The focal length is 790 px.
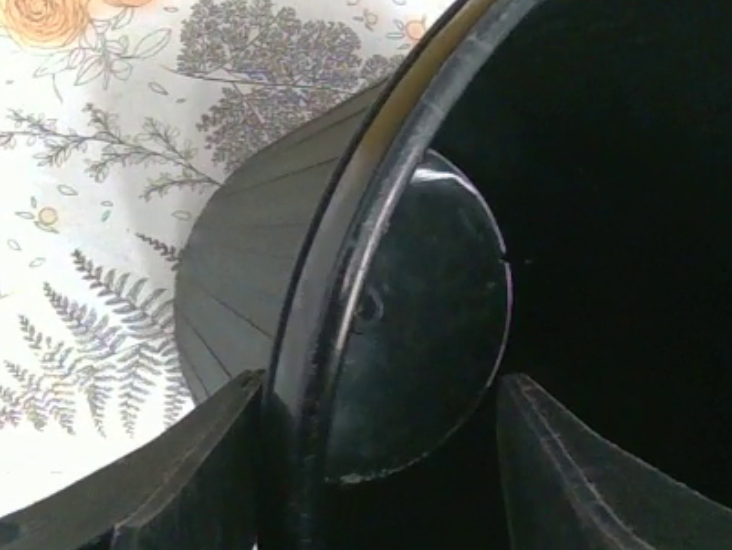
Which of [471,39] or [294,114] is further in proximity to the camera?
[294,114]

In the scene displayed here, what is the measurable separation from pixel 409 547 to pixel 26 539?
0.618ft

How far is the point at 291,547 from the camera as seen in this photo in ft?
0.395

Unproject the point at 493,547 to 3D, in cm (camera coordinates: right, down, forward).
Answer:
(4.1, 8.6, 24.6)

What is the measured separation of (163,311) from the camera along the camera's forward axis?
37.8cm

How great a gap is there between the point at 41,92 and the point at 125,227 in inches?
2.71

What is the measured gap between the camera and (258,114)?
386mm

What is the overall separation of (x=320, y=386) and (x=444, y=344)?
7.68 inches

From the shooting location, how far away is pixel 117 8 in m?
0.362

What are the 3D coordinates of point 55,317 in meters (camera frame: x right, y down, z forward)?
(-0.141, 0.019, 0.363)

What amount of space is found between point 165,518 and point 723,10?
0.192 metres

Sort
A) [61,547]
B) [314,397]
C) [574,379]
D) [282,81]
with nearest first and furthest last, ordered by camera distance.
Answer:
[61,547]
[314,397]
[574,379]
[282,81]

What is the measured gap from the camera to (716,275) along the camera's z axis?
0.881ft

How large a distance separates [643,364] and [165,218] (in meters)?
0.225

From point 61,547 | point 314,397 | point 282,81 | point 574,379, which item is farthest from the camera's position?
point 282,81

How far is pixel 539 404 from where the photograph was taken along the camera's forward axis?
120 millimetres

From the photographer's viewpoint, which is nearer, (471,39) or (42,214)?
(471,39)

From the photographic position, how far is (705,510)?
82 mm

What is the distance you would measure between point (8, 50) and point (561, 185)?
24.5cm

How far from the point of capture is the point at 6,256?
0.354 m

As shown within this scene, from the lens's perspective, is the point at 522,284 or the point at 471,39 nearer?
the point at 471,39

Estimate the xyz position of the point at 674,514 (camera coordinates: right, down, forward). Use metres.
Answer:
(0.032, 0.025, 0.079)

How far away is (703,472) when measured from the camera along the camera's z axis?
26.3 cm
